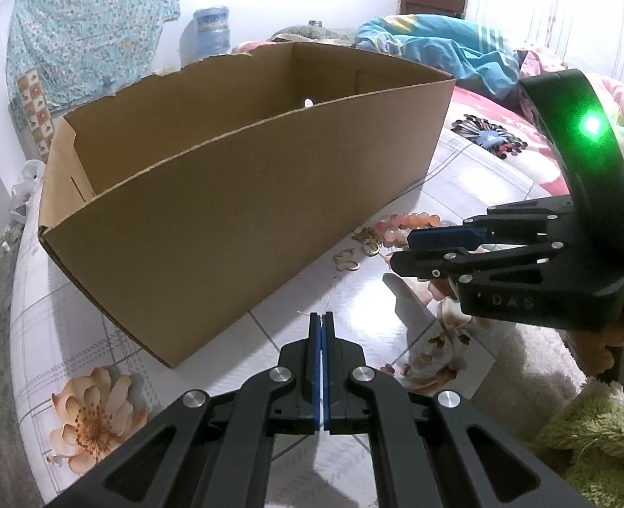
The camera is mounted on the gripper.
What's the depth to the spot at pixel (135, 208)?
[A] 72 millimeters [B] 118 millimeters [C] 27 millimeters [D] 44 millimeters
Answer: A
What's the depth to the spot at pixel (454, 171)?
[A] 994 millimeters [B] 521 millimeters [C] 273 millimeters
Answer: C
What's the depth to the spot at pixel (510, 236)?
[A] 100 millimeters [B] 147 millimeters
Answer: B
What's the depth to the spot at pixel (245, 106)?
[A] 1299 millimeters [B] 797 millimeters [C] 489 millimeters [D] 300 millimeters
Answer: D
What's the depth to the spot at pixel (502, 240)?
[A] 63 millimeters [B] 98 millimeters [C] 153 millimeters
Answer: C
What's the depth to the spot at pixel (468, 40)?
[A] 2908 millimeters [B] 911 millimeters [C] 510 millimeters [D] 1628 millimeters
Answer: C
